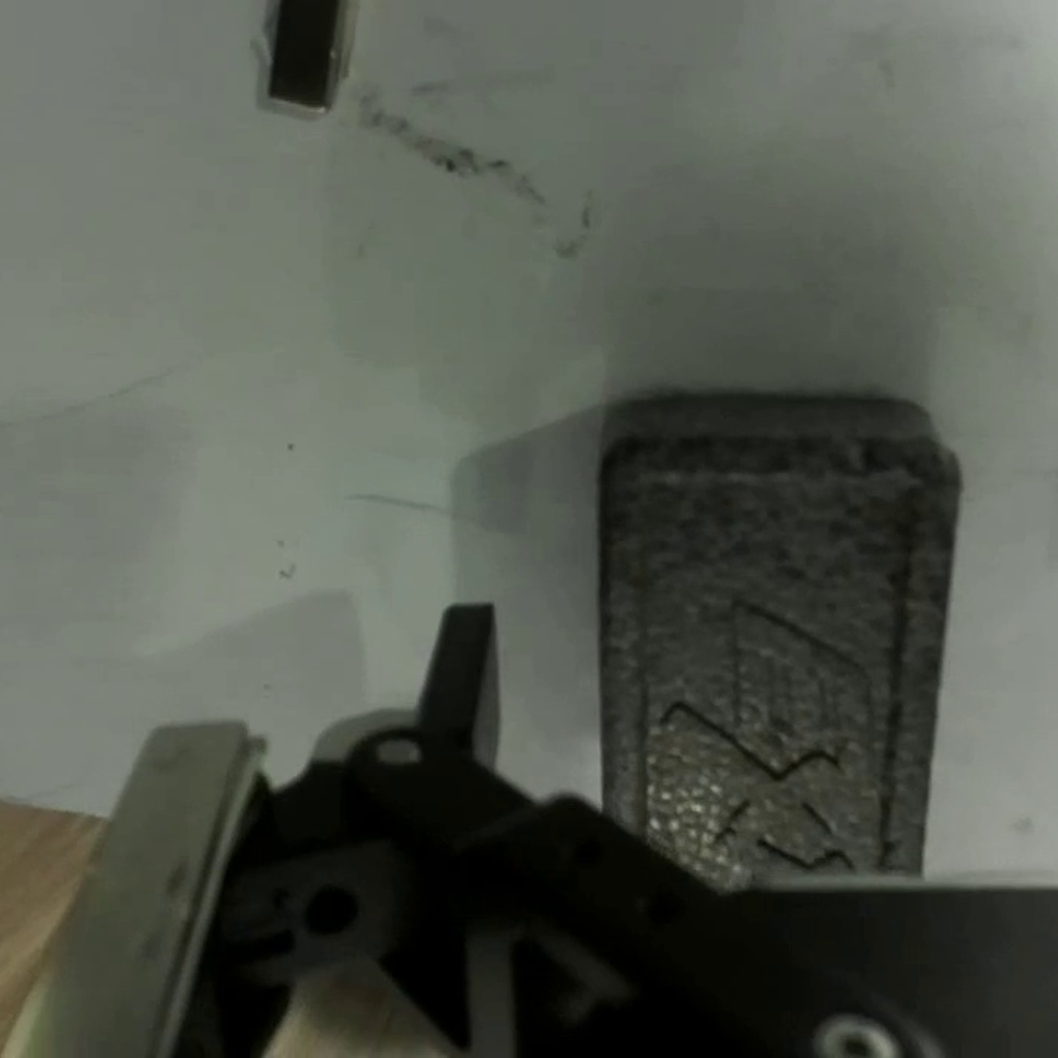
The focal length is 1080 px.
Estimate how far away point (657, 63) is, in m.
0.16
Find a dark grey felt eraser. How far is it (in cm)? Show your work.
Location: (782, 497)
Edge pixels: (603, 638), (942, 644)
Apparent size = √((942 − 603)² + (644 − 638)²) = 339 px
Physical size ≈ 4.8 cm
Distance from the camera = focal length × physical size ÷ apparent size = 1080 × 4.8 ÷ 339 = 15.3 cm
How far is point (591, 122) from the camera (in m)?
0.16
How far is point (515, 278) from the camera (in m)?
0.17
